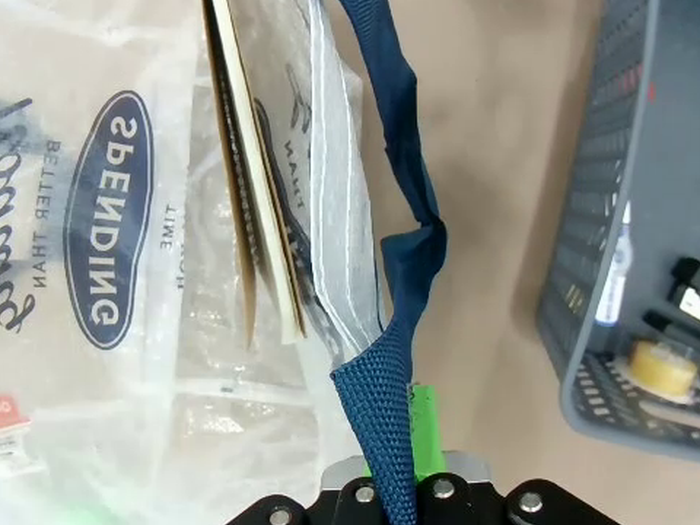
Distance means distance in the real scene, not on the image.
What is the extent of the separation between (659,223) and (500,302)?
0.422 ft

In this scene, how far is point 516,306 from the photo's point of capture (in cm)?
34.8

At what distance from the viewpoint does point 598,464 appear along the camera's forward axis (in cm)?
34.5

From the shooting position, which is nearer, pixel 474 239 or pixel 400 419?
pixel 400 419

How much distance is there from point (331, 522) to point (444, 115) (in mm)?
303

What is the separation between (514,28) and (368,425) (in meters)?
0.328

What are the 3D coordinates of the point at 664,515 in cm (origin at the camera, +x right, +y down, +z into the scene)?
(25.8, 19.4, 34.0)

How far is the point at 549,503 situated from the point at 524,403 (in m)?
0.275

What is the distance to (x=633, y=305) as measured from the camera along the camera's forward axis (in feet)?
1.084

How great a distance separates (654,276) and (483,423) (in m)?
0.159

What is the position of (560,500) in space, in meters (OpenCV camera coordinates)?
(0.043, 0.046, 0.093)

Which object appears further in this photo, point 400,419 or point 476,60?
point 476,60

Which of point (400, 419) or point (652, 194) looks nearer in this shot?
point (400, 419)

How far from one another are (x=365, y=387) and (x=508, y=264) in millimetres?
267

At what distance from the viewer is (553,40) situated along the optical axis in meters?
0.335

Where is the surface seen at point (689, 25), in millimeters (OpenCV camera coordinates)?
(252, -179, 309)

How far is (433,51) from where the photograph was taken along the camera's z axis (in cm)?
34.8

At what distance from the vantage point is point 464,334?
1.165 feet

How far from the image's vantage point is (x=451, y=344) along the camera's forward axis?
357 mm

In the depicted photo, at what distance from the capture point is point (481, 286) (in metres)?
0.352

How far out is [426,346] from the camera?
35.9cm
